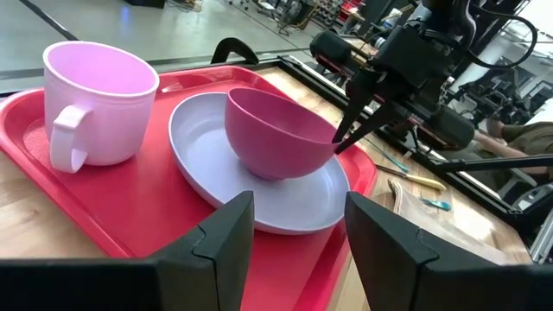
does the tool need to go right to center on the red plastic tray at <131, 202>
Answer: No.
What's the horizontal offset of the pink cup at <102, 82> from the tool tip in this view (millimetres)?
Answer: Left 189 millimetres.
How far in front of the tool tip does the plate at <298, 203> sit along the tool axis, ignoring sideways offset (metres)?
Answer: 0.225 metres.
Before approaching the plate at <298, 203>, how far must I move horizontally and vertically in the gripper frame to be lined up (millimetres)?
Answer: Right 15 millimetres; down 124 millimetres.
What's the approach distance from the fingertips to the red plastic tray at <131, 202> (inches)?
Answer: 5.3 inches.
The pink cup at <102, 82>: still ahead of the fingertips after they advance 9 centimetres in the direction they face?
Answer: Yes.
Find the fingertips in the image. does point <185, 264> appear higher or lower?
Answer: Lower.
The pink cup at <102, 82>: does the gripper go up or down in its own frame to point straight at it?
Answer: Up.
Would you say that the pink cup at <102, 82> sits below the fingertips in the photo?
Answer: No.
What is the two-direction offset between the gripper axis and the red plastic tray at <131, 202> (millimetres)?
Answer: Left 149 millimetres; down 74 millimetres.
